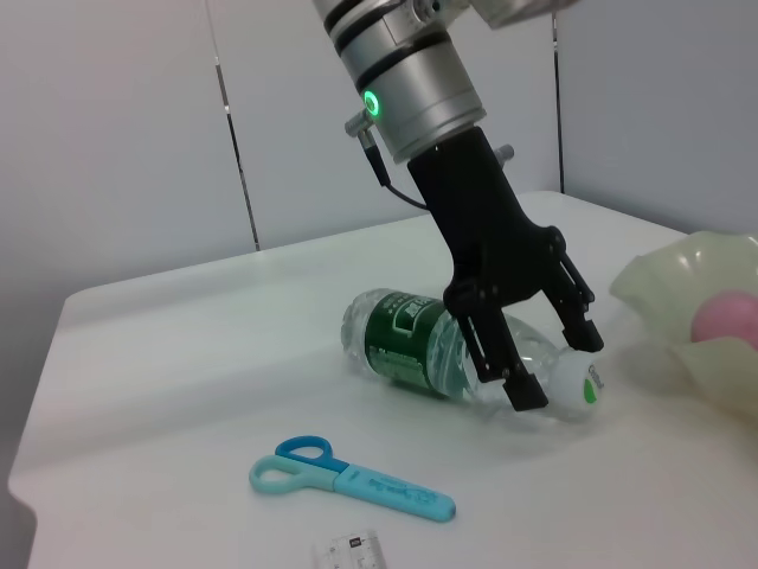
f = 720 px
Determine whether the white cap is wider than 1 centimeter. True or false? true
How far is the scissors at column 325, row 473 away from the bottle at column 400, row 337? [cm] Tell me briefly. Straight line: 10.2 centimeters.
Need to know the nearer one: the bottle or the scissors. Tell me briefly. The scissors, I think.
